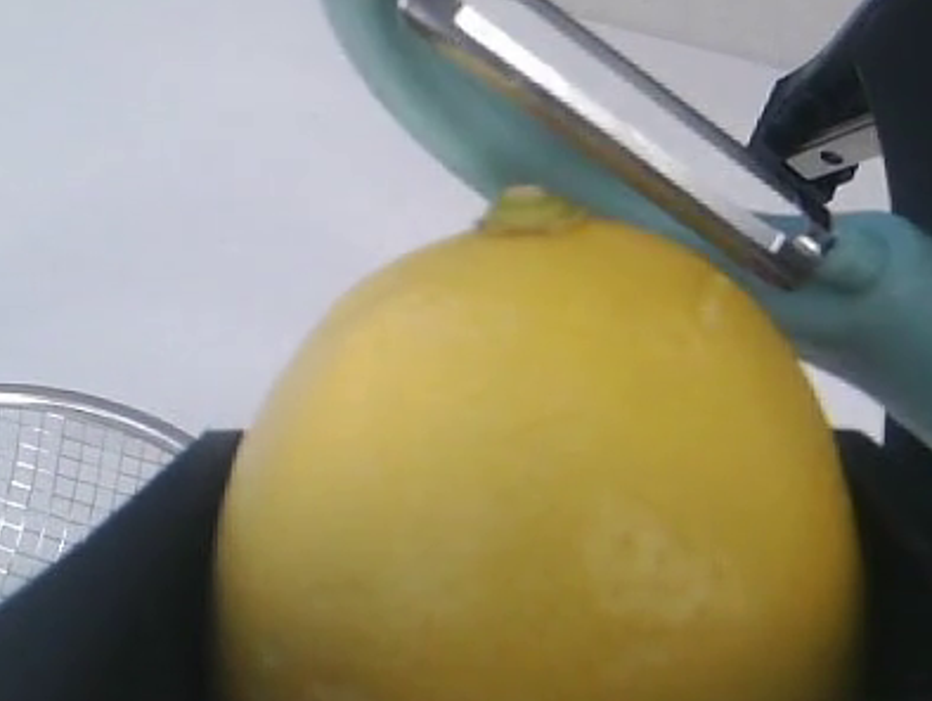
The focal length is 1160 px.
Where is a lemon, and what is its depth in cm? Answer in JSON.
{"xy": [538, 571], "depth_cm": 8.1}
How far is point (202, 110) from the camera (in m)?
0.582
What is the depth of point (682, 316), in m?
0.096
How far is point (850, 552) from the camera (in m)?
0.095
